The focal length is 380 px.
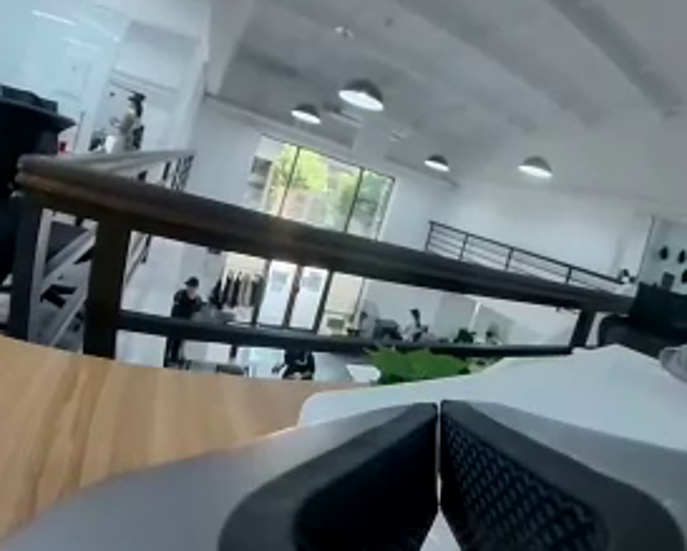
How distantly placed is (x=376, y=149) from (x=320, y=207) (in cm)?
152.3

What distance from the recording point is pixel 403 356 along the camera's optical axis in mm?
599

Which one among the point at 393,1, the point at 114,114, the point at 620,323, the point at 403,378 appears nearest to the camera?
the point at 403,378

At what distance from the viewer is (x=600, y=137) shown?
15.942ft

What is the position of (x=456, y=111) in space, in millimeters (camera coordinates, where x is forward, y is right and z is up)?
(6495, 2051, 3079)

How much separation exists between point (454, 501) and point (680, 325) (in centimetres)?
146.8

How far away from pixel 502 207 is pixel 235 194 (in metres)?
4.953

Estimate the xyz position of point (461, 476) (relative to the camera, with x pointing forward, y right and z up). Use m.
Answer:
(0.095, 0.029, -0.055)

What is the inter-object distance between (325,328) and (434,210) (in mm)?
3964

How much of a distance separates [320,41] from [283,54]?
3.804 ft

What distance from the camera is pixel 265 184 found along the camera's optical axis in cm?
721.0

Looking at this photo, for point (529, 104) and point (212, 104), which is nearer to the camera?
point (529, 104)

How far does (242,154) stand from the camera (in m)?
7.071

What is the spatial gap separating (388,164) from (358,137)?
77.5cm

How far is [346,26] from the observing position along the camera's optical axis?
4.769 m

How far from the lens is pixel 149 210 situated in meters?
0.651

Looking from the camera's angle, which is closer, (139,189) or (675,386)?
(675,386)

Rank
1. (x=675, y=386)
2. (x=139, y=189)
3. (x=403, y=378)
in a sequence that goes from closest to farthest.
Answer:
1. (x=675, y=386)
2. (x=403, y=378)
3. (x=139, y=189)

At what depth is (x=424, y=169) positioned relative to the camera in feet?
22.720

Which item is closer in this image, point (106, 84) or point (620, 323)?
point (620, 323)

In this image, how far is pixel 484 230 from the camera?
21.116ft

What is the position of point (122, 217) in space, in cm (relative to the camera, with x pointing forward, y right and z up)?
(64.0, -38.3, 8.7)

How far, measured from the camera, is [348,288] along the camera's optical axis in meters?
9.102
